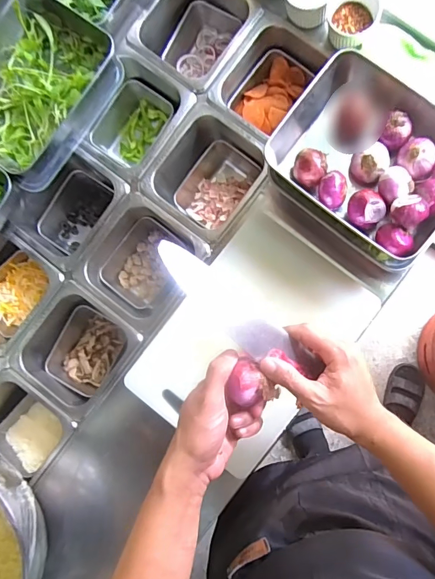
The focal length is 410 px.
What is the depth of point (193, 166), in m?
0.637
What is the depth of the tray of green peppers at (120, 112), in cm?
70.5
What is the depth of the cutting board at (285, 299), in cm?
64.2
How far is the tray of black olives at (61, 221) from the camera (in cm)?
71.8
